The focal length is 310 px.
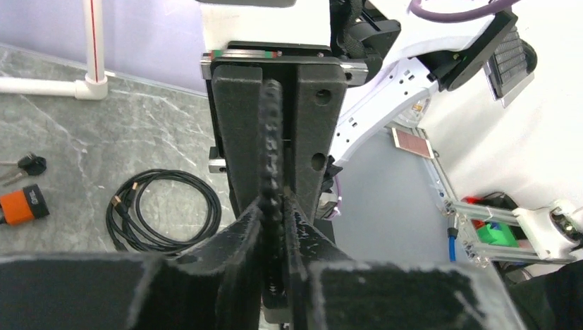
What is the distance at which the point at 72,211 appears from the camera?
0.43 m

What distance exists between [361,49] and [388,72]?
0.24 m

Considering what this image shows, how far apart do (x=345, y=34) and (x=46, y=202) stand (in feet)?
1.51

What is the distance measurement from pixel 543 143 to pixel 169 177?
174.3cm

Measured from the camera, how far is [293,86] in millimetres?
140

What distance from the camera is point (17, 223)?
0.39 metres

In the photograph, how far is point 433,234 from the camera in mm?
732

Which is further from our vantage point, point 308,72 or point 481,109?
point 481,109

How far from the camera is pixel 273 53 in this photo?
5.49 inches

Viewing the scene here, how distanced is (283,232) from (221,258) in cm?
3.7

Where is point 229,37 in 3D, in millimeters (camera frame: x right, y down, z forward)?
(-28, -58, 138)

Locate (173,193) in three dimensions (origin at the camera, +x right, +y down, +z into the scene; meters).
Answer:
(-0.200, 0.048, 0.513)

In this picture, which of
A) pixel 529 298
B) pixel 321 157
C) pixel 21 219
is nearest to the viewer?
pixel 321 157

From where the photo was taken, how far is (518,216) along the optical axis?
2.947 ft

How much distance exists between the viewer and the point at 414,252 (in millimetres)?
667

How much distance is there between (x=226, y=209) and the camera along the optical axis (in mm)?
540

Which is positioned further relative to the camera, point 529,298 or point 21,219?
point 529,298

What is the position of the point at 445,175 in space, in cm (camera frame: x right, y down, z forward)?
(46.8, 3.1, 92.4)

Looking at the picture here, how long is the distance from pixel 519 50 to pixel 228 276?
945mm

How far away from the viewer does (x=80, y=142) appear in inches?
19.54

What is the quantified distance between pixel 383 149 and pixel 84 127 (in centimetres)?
70.3

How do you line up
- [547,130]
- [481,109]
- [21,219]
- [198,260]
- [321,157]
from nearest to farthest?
[198,260], [321,157], [21,219], [481,109], [547,130]

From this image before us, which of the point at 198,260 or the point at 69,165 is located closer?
the point at 198,260
